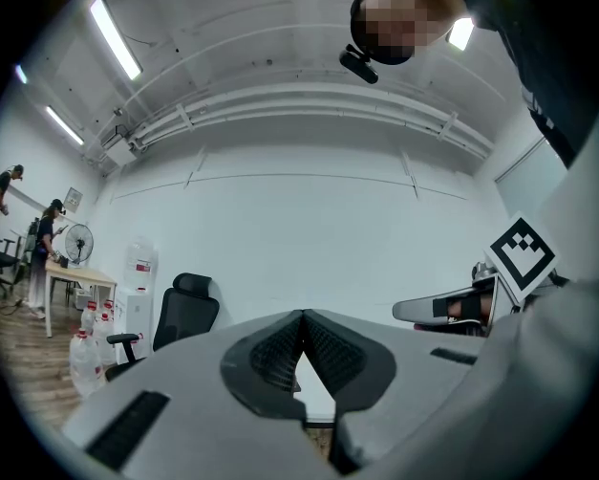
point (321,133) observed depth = 151.2 centimeters
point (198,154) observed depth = 155.9 centimeters
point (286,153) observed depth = 141.9 centimeters
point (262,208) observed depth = 121.6 centimeters
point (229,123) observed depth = 175.7 centimeters
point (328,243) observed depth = 109.0 centimeters
